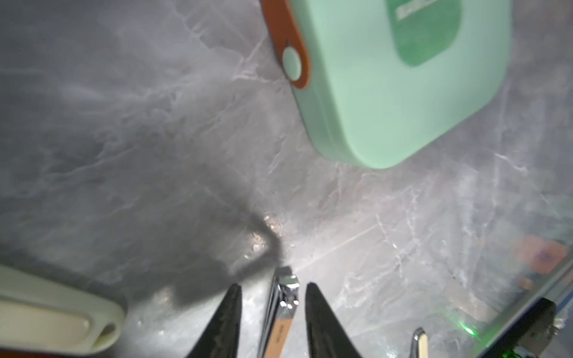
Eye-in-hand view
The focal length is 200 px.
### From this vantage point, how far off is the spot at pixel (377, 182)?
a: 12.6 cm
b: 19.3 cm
a

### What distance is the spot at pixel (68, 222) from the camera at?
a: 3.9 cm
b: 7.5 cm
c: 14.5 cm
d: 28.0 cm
b

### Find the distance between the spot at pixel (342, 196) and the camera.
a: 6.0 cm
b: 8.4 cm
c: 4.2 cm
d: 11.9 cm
d

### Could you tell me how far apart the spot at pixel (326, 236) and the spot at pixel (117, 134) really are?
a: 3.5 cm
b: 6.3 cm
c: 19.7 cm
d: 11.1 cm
d

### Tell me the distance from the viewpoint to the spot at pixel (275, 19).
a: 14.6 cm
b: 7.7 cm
b

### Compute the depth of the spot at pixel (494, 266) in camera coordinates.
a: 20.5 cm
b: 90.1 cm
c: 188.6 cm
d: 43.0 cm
a

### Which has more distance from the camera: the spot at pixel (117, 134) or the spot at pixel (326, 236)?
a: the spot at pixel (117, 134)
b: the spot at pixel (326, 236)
b

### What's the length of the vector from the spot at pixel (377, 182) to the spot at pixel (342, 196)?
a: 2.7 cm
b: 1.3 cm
a

